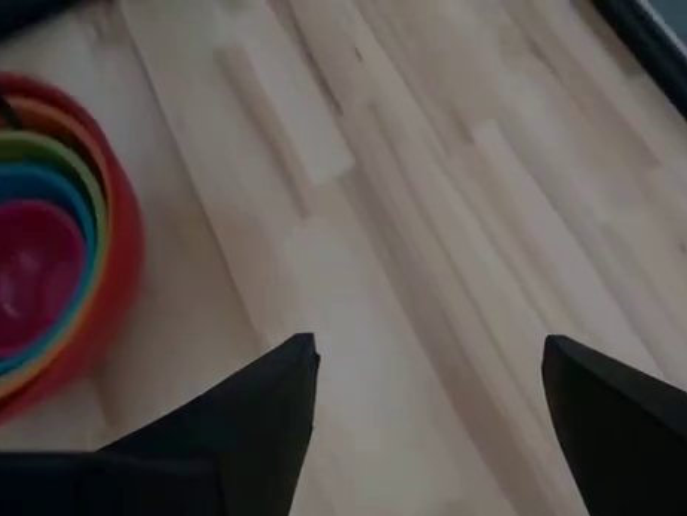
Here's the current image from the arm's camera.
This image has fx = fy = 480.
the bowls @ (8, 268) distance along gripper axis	26.7 cm
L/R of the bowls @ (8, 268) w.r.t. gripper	left
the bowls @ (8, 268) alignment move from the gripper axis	left 31.7 cm, then down 7.9 cm
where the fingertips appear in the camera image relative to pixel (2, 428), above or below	above
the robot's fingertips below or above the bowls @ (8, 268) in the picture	below
